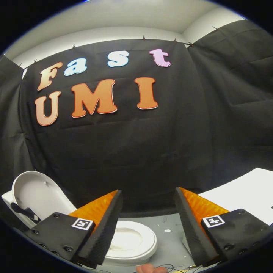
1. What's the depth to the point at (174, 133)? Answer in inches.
40.0 inches
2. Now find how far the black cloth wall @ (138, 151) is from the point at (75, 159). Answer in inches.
22.2 inches
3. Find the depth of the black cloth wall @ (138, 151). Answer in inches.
39.5 inches
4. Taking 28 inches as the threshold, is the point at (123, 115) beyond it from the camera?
yes
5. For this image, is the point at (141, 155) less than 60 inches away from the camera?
yes
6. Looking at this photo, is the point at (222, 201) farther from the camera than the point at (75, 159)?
no
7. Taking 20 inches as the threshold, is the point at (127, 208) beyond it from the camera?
yes
